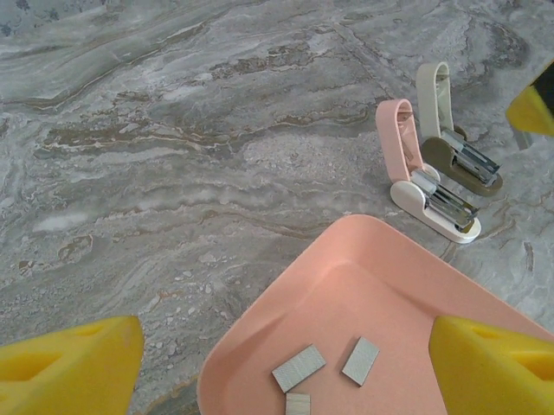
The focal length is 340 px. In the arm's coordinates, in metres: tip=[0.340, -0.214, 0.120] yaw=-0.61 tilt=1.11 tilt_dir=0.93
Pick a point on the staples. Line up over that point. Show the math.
Staples: at (299, 367)
Where the gripper would land: (276, 397)
Gap right in the picture: about 0.011 m
Gap up in the picture: about 0.014 m
Picture right, in the arm's axes = (cos(yaw), sin(yaw)) = (cos(-0.61), sin(-0.61)) = (0.820, -0.573)
Picture up, in the arm's axes = (-sin(yaw), cos(yaw)) = (0.573, 0.820)
Move = gap right * picture right + gap up * picture up = 0.011 * (0.820, -0.573) + 0.014 * (0.573, 0.820) = (0.017, 0.005) m
Target = tip + move = (0.340, -0.214) + (0.017, 0.005) = (0.357, -0.209) m
Length of the move = sqrt(0.017^2 + 0.005^2) = 0.018 m
Lined up before moving (within 0.02 m)? 0.018 < 0.02, so yes
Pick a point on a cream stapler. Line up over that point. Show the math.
Cream stapler: at (454, 138)
Where the gripper would land: (276, 397)
Gap right in the picture: about 0.137 m
Gap up in the picture: about 0.178 m
Picture right, in the arm's axes = (cos(yaw), sin(yaw)) = (cos(-0.61), sin(-0.61)) = (0.820, -0.573)
Picture up, in the arm's axes = (-sin(yaw), cos(yaw)) = (0.573, 0.820)
Move = gap right * picture right + gap up * picture up = 0.137 * (0.820, -0.573) + 0.178 * (0.573, 0.820) = (0.214, 0.067) m
Target = tip + move = (0.340, -0.214) + (0.214, 0.067) = (0.554, -0.147) m
Length of the move = sqrt(0.214^2 + 0.067^2) = 0.224 m
Lined up before moving (within 0.02 m)? 0.224 >= 0.02, so no
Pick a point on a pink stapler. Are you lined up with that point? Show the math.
Pink stapler: at (425, 186)
Where the gripper would land: (276, 397)
Gap right in the picture: about 0.103 m
Gap up in the picture: about 0.129 m
Picture right, in the arm's axes = (cos(yaw), sin(yaw)) = (cos(-0.61), sin(-0.61)) = (0.820, -0.573)
Picture up, in the arm's axes = (-sin(yaw), cos(yaw)) = (0.573, 0.820)
Move = gap right * picture right + gap up * picture up = 0.103 * (0.820, -0.573) + 0.129 * (0.573, 0.820) = (0.158, 0.047) m
Target = tip + move = (0.340, -0.214) + (0.158, 0.047) = (0.498, -0.167) m
Length of the move = sqrt(0.158^2 + 0.047^2) = 0.165 m
Lined up (within 0.02 m)? 0.165 >= 0.02, so no
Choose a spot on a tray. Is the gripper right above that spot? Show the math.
Tray: at (389, 286)
Where the gripper would land: (276, 397)
Gap right in the picture: about 0.069 m
Gap up in the picture: about 0.062 m
Picture right, in the arm's axes = (cos(yaw), sin(yaw)) = (cos(-0.61), sin(-0.61)) = (0.820, -0.573)
Picture up, in the arm's axes = (-sin(yaw), cos(yaw)) = (0.573, 0.820)
Move = gap right * picture right + gap up * picture up = 0.069 * (0.820, -0.573) + 0.062 * (0.573, 0.820) = (0.092, 0.011) m
Target = tip + move = (0.340, -0.214) + (0.092, 0.011) = (0.432, -0.203) m
Length of the move = sqrt(0.092^2 + 0.011^2) = 0.093 m
Lined up (within 0.02 m)? 0.093 >= 0.02, so no
